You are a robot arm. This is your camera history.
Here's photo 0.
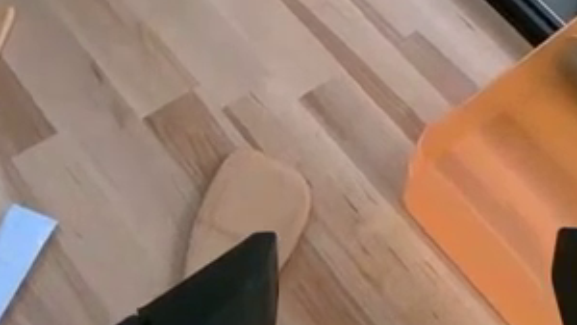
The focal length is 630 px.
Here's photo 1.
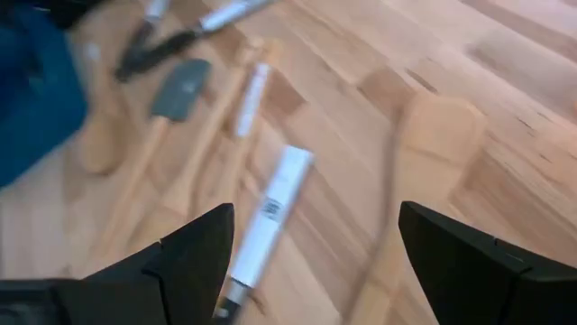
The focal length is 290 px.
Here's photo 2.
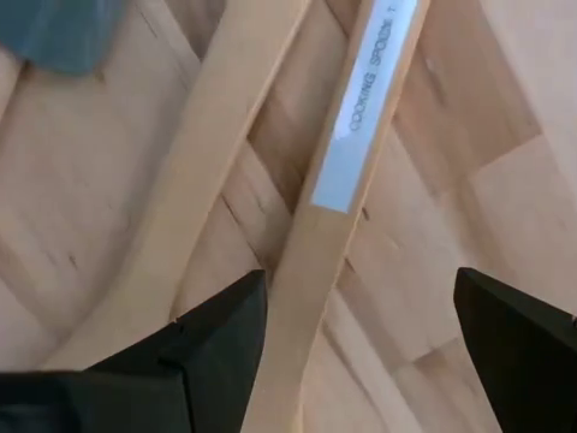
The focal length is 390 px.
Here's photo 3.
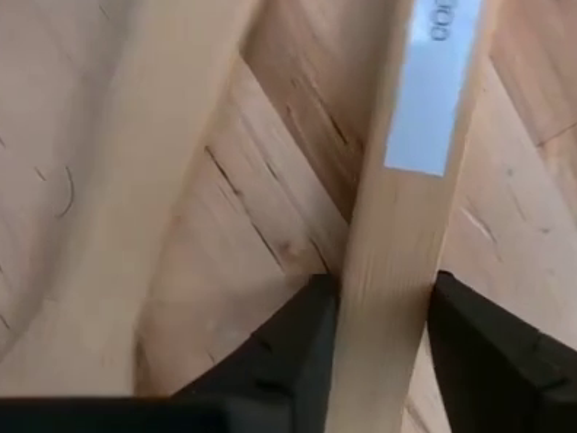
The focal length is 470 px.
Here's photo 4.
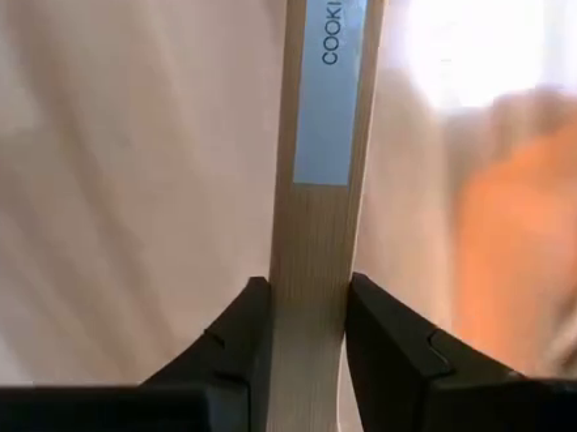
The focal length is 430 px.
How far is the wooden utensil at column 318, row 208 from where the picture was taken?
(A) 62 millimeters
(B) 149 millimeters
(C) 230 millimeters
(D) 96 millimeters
D
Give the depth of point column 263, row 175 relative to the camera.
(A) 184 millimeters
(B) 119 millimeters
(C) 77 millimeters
A
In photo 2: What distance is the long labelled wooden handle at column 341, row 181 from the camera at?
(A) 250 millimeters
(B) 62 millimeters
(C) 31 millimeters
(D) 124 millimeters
D
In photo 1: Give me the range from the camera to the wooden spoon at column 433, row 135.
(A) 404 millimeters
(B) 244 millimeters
B
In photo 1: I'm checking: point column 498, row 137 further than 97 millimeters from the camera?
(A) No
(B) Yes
B
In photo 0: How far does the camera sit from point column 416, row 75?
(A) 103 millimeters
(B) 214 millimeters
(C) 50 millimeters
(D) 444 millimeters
D
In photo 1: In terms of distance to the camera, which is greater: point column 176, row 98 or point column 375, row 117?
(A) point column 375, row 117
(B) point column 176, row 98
B
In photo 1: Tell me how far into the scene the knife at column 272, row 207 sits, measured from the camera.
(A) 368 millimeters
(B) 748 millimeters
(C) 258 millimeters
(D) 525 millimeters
C
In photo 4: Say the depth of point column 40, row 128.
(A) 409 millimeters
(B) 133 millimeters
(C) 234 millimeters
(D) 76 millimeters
B
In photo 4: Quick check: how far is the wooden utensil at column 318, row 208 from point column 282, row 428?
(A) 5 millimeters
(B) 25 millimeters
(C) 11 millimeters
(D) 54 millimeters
D
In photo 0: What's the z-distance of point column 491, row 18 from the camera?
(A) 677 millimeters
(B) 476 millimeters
B
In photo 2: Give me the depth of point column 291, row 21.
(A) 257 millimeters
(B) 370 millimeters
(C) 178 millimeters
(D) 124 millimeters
D
